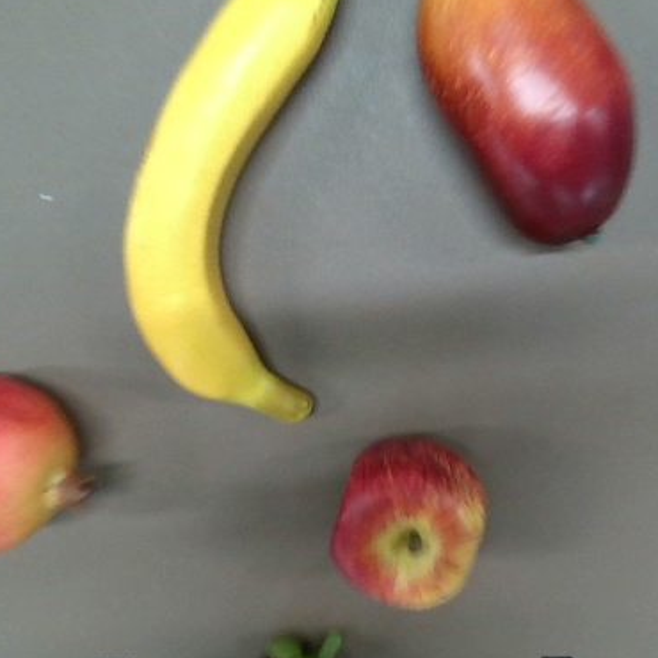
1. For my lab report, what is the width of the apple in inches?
2.4
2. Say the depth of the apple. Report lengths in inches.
11.2
